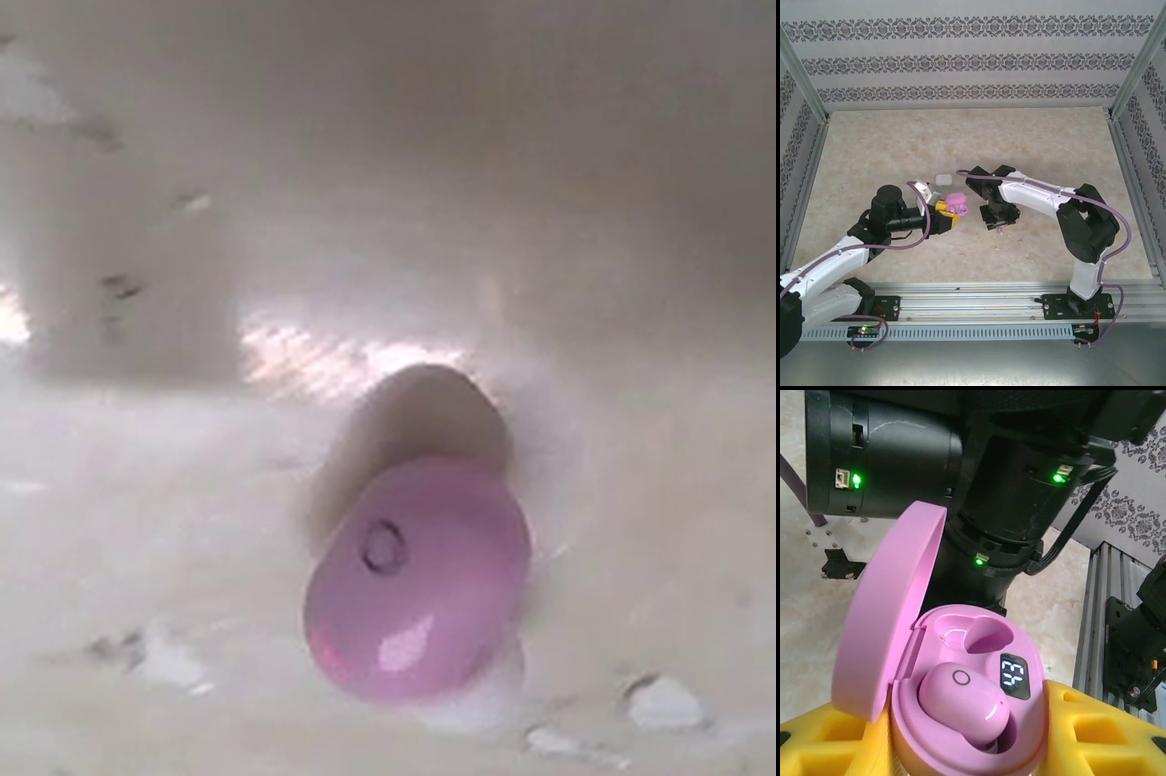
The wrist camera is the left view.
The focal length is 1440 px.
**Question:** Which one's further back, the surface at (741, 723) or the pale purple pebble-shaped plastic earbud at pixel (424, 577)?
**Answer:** The surface at (741, 723)

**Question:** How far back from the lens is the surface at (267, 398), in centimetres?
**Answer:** 12.0 cm

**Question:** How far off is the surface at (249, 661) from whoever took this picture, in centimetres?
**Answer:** 13.4 cm

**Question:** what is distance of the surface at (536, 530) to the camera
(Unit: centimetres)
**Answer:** 12.8 cm

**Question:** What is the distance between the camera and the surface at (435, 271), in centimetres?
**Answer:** 11.5 cm

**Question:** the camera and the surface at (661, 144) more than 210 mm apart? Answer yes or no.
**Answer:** No

